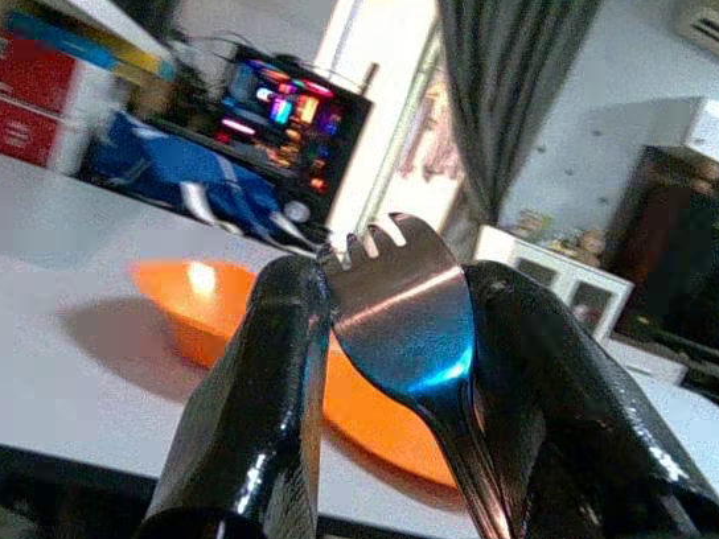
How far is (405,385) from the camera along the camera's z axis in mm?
89

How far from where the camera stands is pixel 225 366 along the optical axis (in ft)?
0.224

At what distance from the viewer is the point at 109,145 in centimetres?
100.2

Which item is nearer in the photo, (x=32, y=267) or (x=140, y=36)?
(x=32, y=267)

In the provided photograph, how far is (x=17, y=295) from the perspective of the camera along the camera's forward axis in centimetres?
43.7

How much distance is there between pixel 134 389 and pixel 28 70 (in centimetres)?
75.4

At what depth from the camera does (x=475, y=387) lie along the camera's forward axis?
0.283ft

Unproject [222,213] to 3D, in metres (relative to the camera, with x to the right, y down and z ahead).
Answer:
(-0.282, -0.114, 1.079)

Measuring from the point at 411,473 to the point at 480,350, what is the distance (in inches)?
13.99

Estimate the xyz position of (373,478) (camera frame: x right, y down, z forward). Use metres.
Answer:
(0.009, 0.149, 0.384)

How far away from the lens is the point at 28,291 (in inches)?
17.76

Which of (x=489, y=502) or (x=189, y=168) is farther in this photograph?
(x=189, y=168)

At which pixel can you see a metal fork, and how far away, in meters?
(407, 317), 0.093 meters

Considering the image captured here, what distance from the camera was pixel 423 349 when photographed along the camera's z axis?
90mm

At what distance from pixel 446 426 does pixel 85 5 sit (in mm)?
887

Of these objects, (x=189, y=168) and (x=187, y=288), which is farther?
(x=189, y=168)

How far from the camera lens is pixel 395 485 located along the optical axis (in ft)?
1.267

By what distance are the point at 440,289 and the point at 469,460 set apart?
2.8cm
